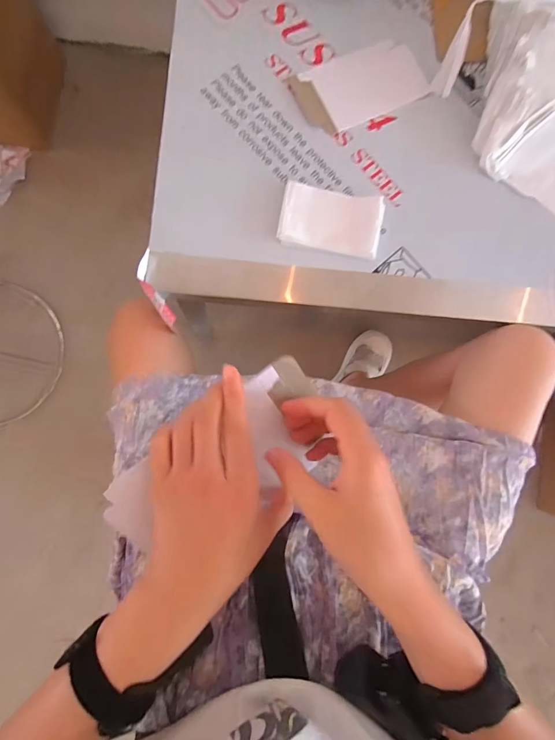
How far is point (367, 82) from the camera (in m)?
0.530
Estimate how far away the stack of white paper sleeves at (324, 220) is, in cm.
49.7
